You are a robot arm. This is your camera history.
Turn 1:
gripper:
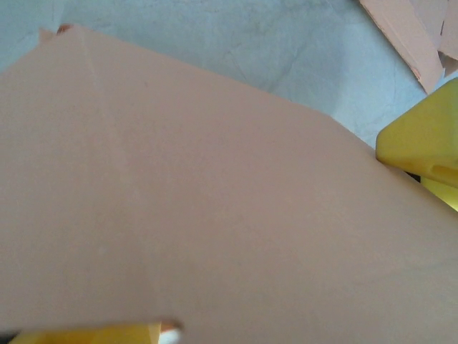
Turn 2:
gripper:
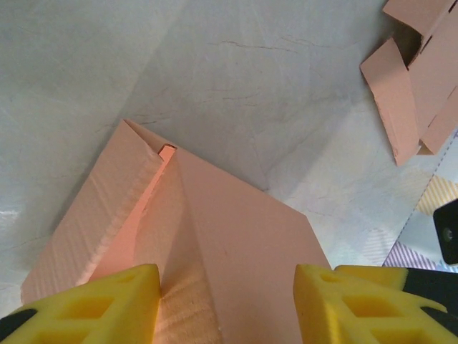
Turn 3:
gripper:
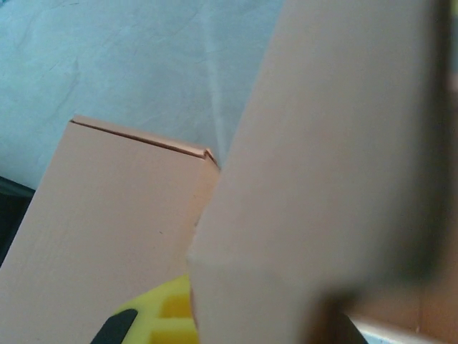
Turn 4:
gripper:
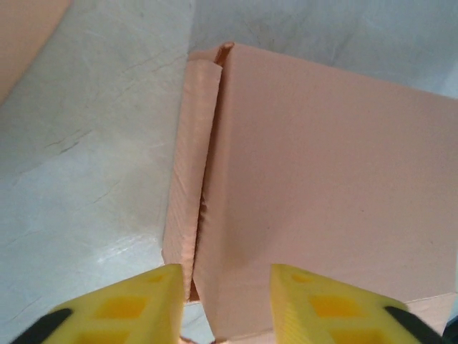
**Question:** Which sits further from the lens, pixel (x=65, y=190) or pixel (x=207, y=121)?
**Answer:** Pixel (x=65, y=190) is further.

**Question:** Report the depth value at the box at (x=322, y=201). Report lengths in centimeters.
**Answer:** The camera is 11.4 centimeters from the box at (x=322, y=201).

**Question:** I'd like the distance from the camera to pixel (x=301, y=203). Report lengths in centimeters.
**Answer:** Around 10.9 centimeters.

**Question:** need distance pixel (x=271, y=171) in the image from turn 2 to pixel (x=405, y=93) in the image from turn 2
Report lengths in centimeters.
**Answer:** Approximately 17.1 centimeters.

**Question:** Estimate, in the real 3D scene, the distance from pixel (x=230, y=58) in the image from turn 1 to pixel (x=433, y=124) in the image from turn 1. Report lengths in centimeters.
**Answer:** It comes to 11.4 centimeters.

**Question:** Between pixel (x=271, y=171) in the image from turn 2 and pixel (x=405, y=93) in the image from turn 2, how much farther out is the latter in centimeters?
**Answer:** 4.7 centimeters, approximately.

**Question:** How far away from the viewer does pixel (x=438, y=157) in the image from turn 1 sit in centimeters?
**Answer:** Roughly 10.1 centimeters from the viewpoint.

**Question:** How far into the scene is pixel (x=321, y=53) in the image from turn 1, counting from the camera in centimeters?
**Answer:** 22.3 centimeters.

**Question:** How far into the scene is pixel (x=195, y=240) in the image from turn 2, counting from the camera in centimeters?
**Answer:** Looks like 9.2 centimeters.

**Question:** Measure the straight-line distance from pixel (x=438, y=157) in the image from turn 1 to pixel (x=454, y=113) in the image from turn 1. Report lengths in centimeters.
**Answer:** It's about 1.6 centimeters.

